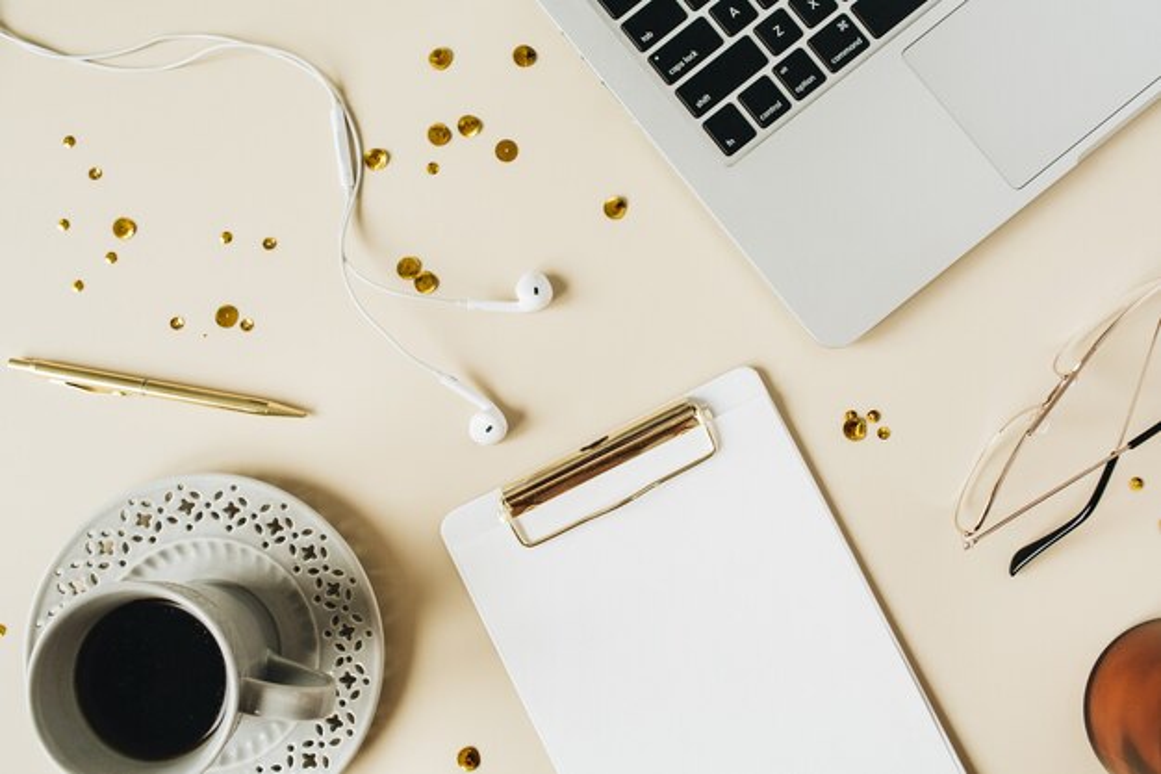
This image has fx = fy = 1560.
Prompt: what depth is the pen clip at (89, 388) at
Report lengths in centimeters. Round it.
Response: 72cm.

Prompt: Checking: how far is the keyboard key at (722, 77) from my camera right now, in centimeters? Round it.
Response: 67cm.

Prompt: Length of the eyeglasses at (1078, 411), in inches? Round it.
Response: 6in.

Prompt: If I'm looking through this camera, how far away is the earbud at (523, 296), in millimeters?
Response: 700mm.

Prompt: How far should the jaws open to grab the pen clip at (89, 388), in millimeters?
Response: 4mm.

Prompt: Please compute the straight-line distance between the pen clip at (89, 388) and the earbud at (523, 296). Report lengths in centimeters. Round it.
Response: 20cm.

